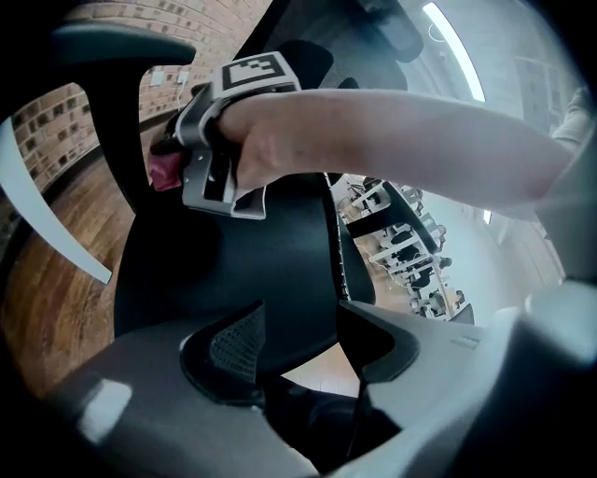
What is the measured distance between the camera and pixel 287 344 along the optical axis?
173 mm

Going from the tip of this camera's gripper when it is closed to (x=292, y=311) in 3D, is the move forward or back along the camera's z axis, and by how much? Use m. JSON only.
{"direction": "forward", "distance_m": 0.092}

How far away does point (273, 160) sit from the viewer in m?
0.099

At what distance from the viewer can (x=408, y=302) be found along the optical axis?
211.0 cm

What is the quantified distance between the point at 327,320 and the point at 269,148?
0.269m

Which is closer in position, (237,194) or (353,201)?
(237,194)

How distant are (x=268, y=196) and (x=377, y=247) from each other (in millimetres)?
2284

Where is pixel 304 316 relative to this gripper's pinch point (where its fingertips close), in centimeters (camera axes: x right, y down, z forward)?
(-0.1, 7.9, 10.0)

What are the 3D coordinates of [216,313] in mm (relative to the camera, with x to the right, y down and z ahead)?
(-99, 94, 141)

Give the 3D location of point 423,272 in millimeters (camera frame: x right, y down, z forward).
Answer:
(2544, 772, 2319)

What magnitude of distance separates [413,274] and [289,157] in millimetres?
3393

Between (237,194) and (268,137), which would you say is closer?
(268,137)

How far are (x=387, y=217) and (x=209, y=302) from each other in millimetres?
445

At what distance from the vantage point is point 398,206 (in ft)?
1.084

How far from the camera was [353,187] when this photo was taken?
2673 millimetres

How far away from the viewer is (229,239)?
195 millimetres

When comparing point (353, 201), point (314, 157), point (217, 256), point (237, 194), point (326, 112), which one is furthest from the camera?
point (353, 201)

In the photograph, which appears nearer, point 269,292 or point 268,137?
point 268,137

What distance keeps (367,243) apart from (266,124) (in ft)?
7.143

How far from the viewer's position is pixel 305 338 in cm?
19.3

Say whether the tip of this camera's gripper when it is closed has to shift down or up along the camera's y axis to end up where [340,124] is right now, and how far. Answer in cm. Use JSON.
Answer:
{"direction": "up", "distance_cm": 12.3}

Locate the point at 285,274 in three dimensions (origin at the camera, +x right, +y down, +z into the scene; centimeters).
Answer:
(-2.4, 6.6, 22.7)

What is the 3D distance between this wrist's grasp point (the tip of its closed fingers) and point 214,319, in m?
0.121

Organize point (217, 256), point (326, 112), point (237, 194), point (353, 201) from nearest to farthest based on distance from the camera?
point (326, 112)
point (237, 194)
point (217, 256)
point (353, 201)

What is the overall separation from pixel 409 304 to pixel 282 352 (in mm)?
3038

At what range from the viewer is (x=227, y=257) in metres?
0.181

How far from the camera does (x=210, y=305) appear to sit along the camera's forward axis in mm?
140
